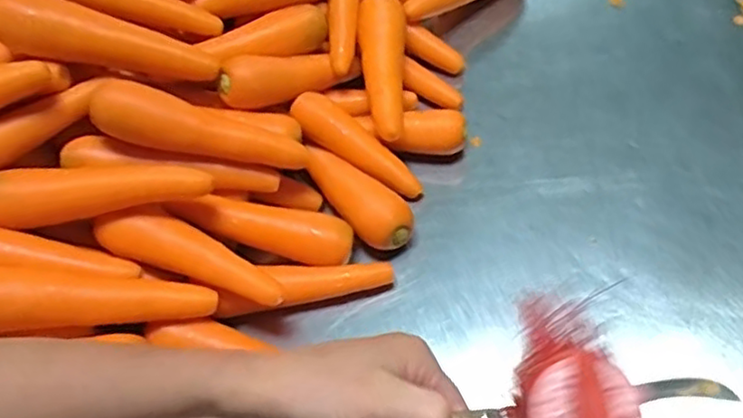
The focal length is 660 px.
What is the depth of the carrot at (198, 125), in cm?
58.7
